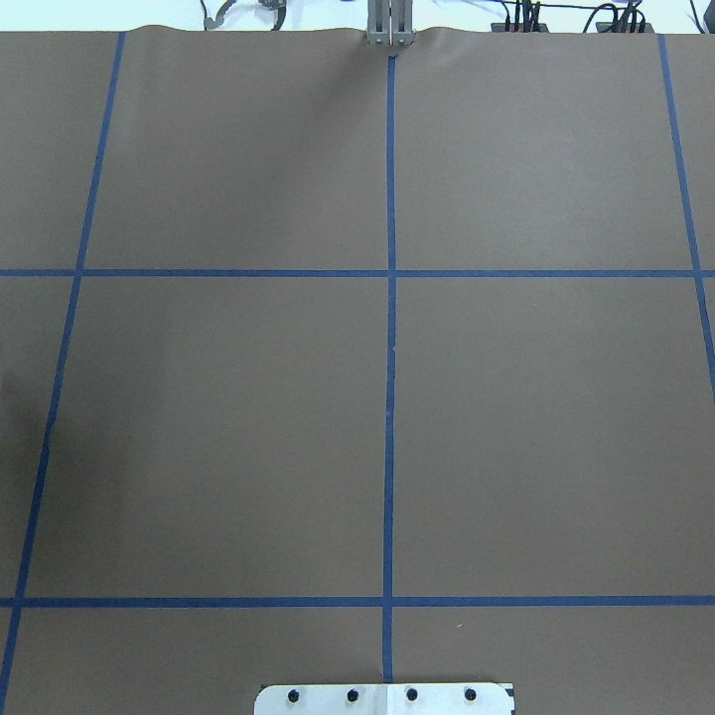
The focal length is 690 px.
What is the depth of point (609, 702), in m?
0.730
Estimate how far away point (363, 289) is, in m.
0.893
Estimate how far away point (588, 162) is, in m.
0.970
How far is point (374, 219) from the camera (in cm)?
93.0
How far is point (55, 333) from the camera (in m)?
0.863
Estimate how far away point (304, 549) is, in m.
0.779
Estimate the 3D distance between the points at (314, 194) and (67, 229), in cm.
32.9
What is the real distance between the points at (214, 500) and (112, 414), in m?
0.167
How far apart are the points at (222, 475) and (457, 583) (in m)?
0.294
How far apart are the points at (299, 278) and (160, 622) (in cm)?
43.4
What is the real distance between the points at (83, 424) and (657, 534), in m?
0.680
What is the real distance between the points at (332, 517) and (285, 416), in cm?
13.4
